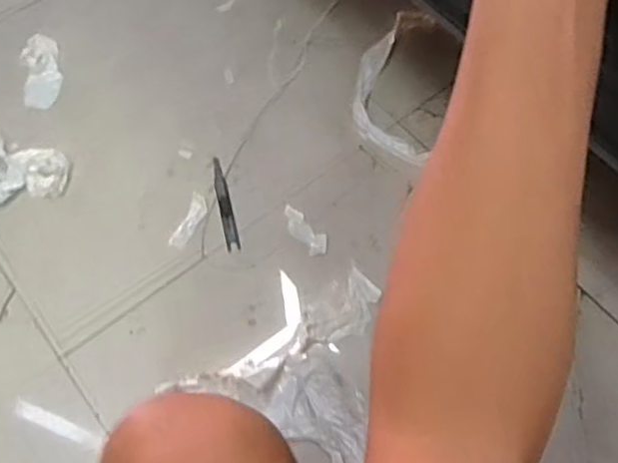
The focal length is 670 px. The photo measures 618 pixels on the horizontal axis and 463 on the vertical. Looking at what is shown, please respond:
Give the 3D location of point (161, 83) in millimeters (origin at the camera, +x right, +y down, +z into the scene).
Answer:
(-243, -244, 1095)

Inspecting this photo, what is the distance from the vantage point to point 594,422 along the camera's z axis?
32.84 inches

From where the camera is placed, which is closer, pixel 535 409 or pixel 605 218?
pixel 535 409

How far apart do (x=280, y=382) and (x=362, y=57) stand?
1.780 ft

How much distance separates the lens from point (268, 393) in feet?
2.707

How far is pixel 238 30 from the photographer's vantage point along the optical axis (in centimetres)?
112.6

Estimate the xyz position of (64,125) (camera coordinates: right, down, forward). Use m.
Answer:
(-0.389, -0.169, 1.055)

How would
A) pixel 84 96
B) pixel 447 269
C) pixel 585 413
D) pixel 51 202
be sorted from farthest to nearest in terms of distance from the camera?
pixel 84 96 → pixel 51 202 → pixel 585 413 → pixel 447 269

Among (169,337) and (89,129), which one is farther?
(89,129)

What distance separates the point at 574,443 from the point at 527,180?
0.649m

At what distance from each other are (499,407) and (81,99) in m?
0.964

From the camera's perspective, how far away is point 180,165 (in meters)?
1.020

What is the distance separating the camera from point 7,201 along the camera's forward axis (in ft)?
3.229

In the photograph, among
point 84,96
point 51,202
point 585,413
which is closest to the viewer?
point 585,413

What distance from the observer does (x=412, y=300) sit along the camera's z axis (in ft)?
0.941

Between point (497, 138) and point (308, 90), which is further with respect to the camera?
point (308, 90)

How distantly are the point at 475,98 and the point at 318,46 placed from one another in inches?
33.70

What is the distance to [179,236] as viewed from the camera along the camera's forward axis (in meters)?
0.955

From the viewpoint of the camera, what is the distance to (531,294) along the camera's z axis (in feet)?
0.947

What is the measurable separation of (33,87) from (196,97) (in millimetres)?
267

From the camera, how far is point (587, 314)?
88.8 centimetres

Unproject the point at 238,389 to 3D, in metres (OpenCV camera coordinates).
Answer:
(-0.087, 0.195, 0.820)

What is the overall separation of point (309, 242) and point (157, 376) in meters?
0.274
